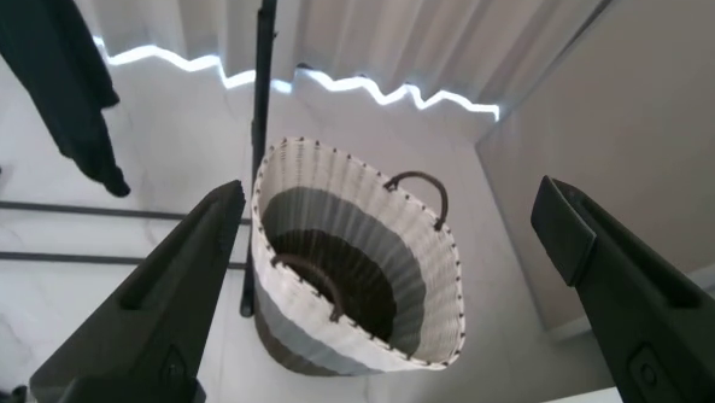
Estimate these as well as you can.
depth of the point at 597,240 Approx. 0.153 metres
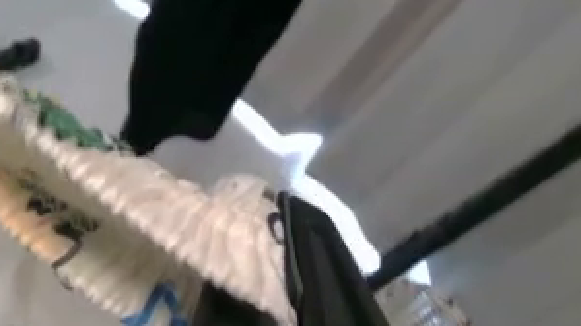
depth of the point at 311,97 Approx. 1.182 metres
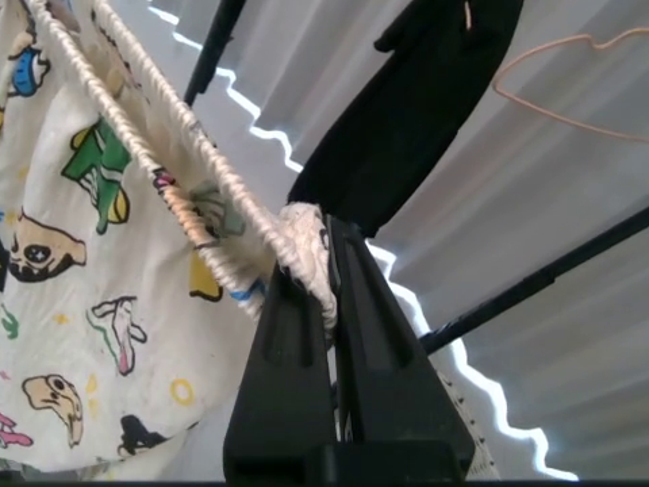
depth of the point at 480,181 Approx. 1.050 metres
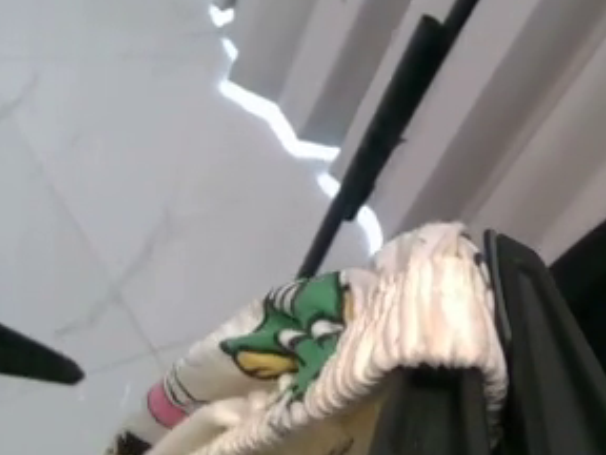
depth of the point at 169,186 Approx. 1.449 metres
